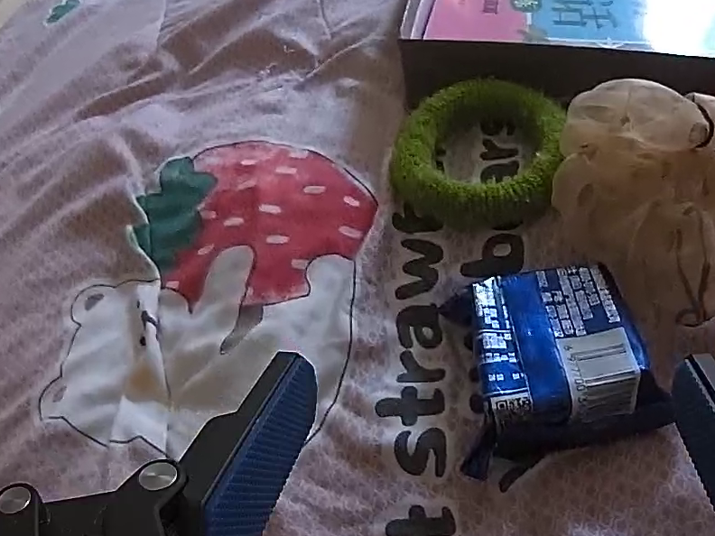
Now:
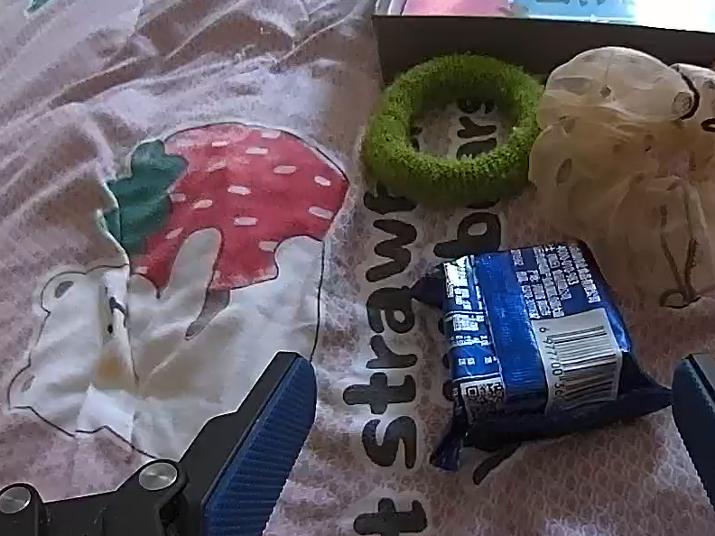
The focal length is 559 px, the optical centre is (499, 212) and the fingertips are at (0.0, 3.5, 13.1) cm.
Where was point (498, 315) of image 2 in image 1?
[525, 333]
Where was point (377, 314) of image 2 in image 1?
[406, 330]
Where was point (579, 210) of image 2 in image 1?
[598, 233]
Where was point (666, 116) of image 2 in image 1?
[683, 145]
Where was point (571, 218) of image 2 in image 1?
[591, 240]
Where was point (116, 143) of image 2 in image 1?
[144, 159]
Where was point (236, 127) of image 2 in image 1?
[264, 146]
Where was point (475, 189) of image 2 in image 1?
[499, 212]
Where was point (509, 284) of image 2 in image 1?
[534, 304]
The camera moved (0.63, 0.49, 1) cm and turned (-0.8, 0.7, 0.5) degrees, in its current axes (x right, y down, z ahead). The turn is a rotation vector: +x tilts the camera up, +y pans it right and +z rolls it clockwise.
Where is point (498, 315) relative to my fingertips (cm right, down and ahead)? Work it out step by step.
Match in image 1: (525, 333)
Lens distortion: small
Without the rotation = (525, 333) rotated by (0.8, -0.7, -0.5) degrees = (519, 325)
Shift in x = 519 - 498 = 21 px
Pixels from centre = 519 - 499 = 20 px
Depth = (focal length * move right - pixels from centre * move ahead) / shift = (559 * 0.63 - 20 * 1) / 21 = (352.17 - 20) / 21 = 332.17 / 21 = 15.8 cm
Right of the camera = (x - centre x) * depth / focal length = (498 - 499) * 15.8 / 559 = 0.0 cm
Down from the camera = (y - centre y) * depth / focal length = (315 - 212) * 15.8 / 559 = 2.9 cm
Offset = (right, down, depth) - fingertips = (0.0, 2.9, 15.8) - (0.0, 3.5, 13.1) = (0.0, -0.6, 2.7) cm
Between the fingers? no
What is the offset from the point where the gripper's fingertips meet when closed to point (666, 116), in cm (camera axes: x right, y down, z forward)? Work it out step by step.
Match in image 1: (683, 145)
Lens distortion: small
Without the rotation = (683, 145) rotated by (0.8, -0.7, -0.5) degrees = (675, 136)
Shift in y = 136 - 116 = 20 px
Pixels from centre = 136 - 212 = -76 px
Depth = (focal length * move down - pixels from centre * move ahead) / shift = (559 * 0.49 - (-76) * 1) / 20 = (273.91 - (-76)) / 20 = 349.91 / 20 = 17.5 cm
Right of the camera ≈ 5.5 cm
Down from the camera ≈ -3.1 cm
Offset = (right, down, depth) - fingertips = (5.5, -3.1, 17.5) - (0.0, 3.5, 13.1) = (5.5, -6.6, 4.4) cm
Between the fingers? no
